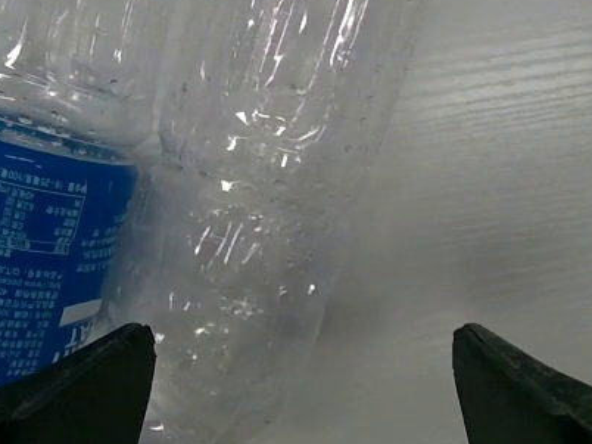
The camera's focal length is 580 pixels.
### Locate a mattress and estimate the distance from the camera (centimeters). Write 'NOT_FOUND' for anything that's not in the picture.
NOT_FOUND

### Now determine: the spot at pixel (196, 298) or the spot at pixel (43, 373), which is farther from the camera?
The spot at pixel (196, 298).

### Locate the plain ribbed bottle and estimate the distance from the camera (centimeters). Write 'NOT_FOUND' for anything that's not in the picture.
(273, 171), 21 cm

